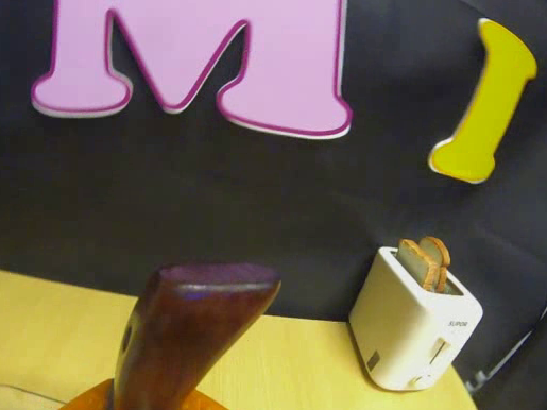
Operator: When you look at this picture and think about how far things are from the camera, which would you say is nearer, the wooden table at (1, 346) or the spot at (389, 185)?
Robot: The wooden table at (1, 346)
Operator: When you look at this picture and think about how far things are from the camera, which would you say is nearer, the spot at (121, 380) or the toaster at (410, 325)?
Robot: The spot at (121, 380)
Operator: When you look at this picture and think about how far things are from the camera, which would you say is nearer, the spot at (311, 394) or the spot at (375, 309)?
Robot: The spot at (311, 394)
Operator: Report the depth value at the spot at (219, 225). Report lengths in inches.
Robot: ~17.7 inches
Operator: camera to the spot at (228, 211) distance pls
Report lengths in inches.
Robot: ~17.3 inches
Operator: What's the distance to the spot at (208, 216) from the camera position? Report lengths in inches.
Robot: ~17.2 inches
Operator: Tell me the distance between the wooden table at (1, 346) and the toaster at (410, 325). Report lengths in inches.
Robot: ~21.2 inches
